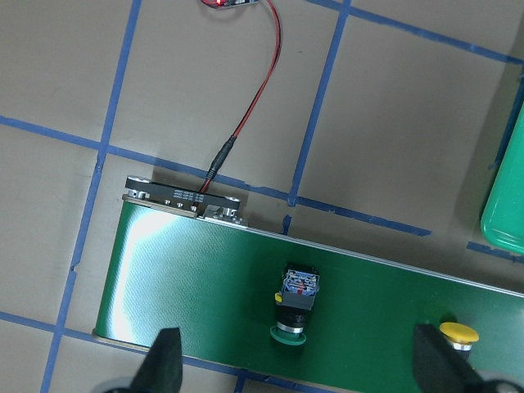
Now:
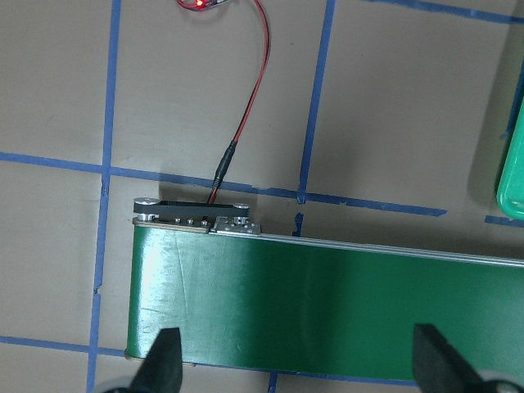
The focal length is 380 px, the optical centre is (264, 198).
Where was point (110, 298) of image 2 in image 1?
[86, 278]
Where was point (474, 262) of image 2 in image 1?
[454, 281]
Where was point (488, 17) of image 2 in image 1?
[486, 53]
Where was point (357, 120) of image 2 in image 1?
[354, 132]
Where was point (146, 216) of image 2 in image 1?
[137, 193]
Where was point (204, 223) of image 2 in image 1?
[193, 208]
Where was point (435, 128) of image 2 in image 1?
[427, 150]
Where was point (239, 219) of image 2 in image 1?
[228, 211]
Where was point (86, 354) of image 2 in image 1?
[51, 334]
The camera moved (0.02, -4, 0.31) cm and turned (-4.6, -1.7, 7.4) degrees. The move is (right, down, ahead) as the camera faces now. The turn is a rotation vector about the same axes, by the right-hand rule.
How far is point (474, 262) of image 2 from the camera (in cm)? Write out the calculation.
Match in image 1: (454, 281)
Lens distortion: small
With the camera's turn undone = (454, 281) rotated by (4.6, 1.7, -7.4) degrees = (473, 225)
Parallax in y = 225 - 262 = -37 px
Pixels from centre = 225 - 198 = 27 px
Depth = (focal length * move down - pixels from centre * move ahead) / parallax = (380 * (-4) - 27 * 0.31) / (-37) = (-1520 - 8.37) / (-37) = -1528.37 / (-37) = 41.3 cm
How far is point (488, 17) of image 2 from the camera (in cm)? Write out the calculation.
Match in image 1: (486, 53)
Lens distortion: small
With the camera's turn undone = (486, 53) rotated by (4.6, 1.7, -7.4) degrees = (486, -16)
Parallax in y = -16 - 17 = -33 px
Pixels from centre = -16 - 198 = -214 px
Depth = (focal length * move down - pixels from centre * move ahead) / parallax = (380 * (-4) - (-214) * 0.31) / (-33) = (-1520 - (-66.34)) / (-33) = -1453.66 / (-33) = 44.1 cm
